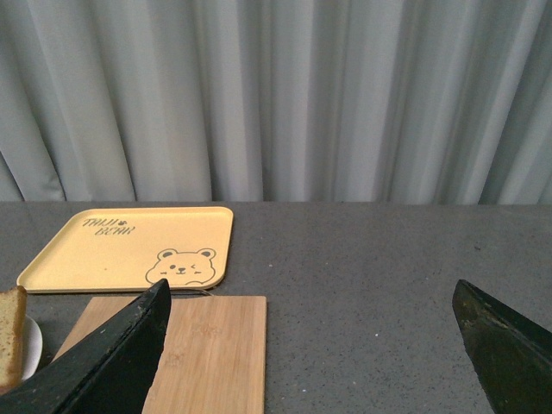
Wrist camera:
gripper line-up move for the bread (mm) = left 319 and down 221
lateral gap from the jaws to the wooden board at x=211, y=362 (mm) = left 80
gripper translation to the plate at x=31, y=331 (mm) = left 302, down 259 and forward 203
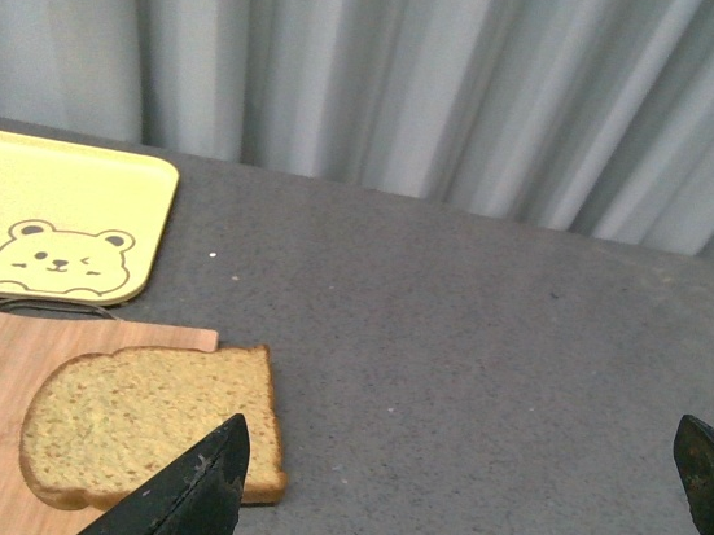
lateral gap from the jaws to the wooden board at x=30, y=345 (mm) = left 272
